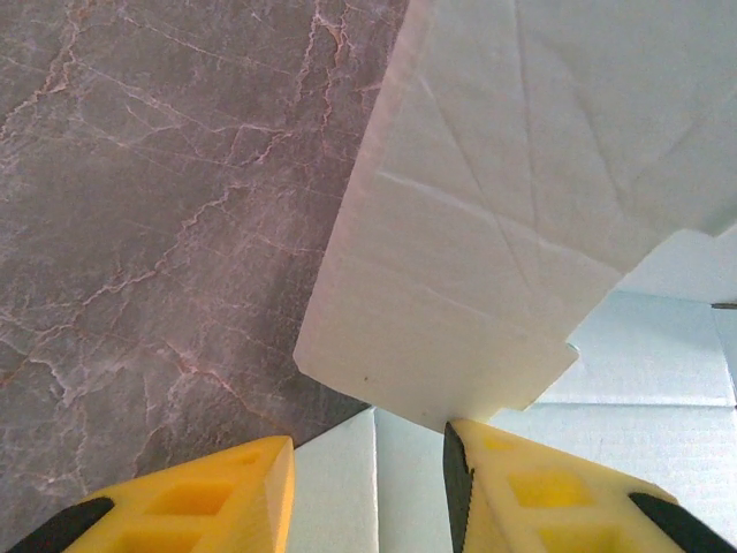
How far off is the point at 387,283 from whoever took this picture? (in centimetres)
7.5 cm

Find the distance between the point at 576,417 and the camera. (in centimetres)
13.7 cm

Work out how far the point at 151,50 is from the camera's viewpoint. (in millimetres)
131 mm

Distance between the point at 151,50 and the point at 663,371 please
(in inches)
7.6 in

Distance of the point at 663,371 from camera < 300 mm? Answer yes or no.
yes

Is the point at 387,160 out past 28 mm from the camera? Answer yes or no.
yes

